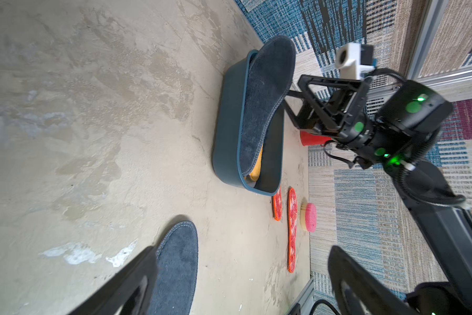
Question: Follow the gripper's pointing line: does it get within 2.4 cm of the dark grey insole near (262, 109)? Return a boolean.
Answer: false

